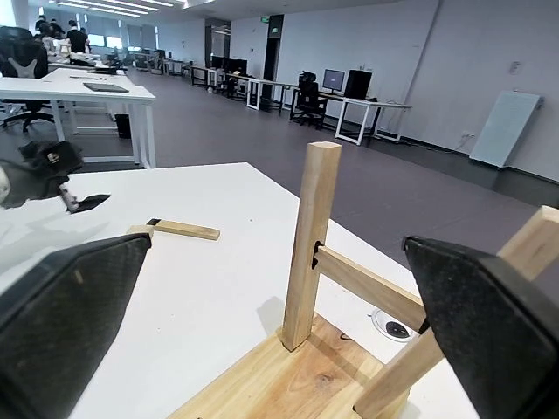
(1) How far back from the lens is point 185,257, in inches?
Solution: 16.9 in.
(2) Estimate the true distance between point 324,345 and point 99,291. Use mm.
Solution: 269 mm.
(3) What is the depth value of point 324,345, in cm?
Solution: 29.2 cm.
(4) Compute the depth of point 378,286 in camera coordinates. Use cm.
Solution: 22.3 cm.
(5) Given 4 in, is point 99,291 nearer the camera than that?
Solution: Yes.
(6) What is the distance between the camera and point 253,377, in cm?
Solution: 25.6 cm.
